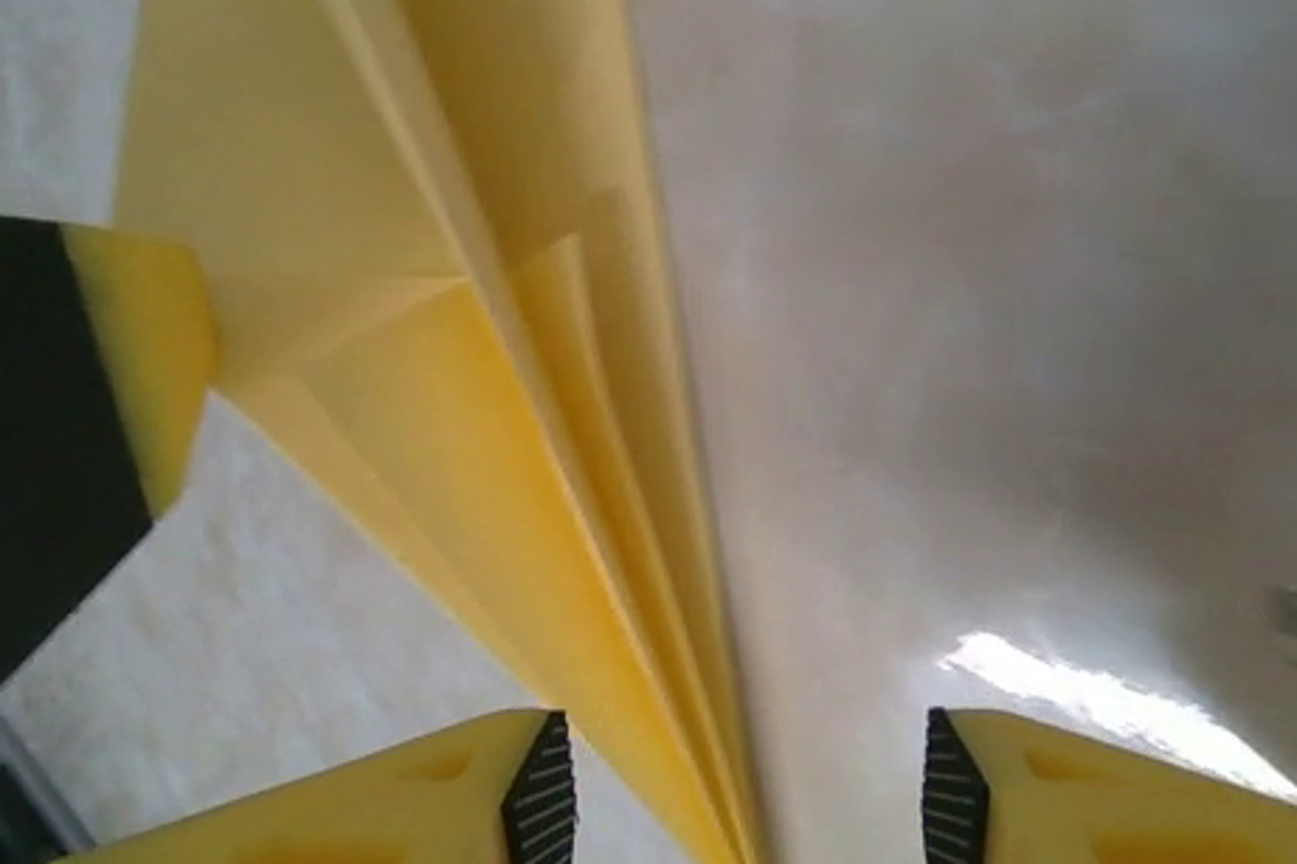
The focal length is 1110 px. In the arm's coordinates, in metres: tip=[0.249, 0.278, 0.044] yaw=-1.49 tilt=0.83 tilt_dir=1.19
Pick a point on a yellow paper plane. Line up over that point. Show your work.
Yellow paper plane: pixel (547, 507)
Going straight down, the gripper lands at: (974, 648)
Error right in the picture ≈ -0.068 m
Error up in the picture ≈ 0.004 m
Picture right, in the arm's axes = (cos(yaw), sin(yaw)) = (cos(-1.49), sin(-1.49)) = (0.081, -0.997)
Picture up, in the arm's axes = (-sin(yaw), cos(yaw)) = (0.997, 0.081)
Move = error right · picture right + error up · picture up = -0.068 · (0.081, -0.997) + 0.004 · (0.997, 0.081) = (-0.002, 0.068) m
Goal = tip + move = (0.249, 0.278) + (-0.002, 0.068) = (0.247, 0.346) m
Distance to move = √((-0.002)² + 0.068²) = 0.068 m
Already lined up (within 0.02 m)? 0.068 ≥ 0.02, so no
